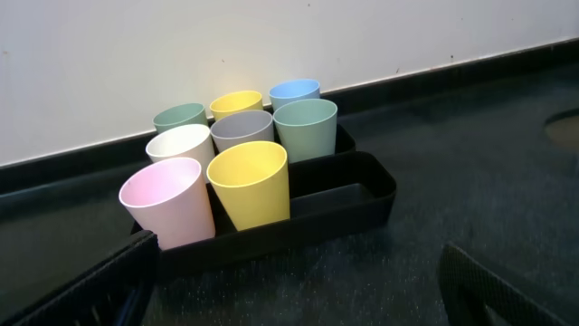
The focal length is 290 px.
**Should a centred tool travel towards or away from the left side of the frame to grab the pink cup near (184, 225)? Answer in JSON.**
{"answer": "towards"}

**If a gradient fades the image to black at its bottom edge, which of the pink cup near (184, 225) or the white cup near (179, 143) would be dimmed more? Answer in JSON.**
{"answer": "the pink cup"}

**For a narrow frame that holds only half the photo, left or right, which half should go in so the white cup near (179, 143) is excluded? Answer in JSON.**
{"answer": "right"}

